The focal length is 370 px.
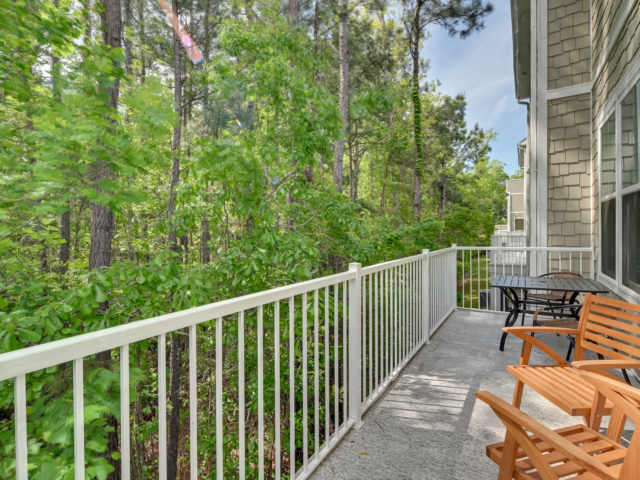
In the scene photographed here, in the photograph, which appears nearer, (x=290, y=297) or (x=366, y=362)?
(x=290, y=297)

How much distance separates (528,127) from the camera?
7.07 meters

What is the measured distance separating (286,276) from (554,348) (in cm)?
313

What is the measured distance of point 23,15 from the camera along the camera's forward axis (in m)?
2.68

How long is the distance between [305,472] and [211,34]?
10165 millimetres

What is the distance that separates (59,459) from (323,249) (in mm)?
3906

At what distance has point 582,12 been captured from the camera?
18.7 feet

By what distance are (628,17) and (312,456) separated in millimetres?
4650

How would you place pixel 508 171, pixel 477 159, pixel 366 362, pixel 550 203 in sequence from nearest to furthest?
pixel 366 362, pixel 550 203, pixel 477 159, pixel 508 171

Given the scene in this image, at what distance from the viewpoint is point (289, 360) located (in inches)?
73.2

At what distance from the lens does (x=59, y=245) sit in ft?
21.1

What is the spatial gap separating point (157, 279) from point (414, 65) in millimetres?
11407

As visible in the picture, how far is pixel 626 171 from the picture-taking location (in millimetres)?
3724

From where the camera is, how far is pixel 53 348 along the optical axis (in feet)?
2.68

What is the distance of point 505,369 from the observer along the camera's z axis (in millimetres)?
3619

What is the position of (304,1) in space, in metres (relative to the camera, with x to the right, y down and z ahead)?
(-0.42, -6.35, 9.78)

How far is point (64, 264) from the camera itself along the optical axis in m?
5.77

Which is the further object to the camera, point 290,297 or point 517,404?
point 517,404

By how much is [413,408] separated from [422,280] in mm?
1626

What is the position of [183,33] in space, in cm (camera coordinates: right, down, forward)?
(-346, -522, 919)

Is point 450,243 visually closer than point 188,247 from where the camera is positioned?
No

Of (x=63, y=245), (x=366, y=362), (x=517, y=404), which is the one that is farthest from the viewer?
(x=63, y=245)

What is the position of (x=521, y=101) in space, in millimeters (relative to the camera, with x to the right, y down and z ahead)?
(4166, -2872, 7785)
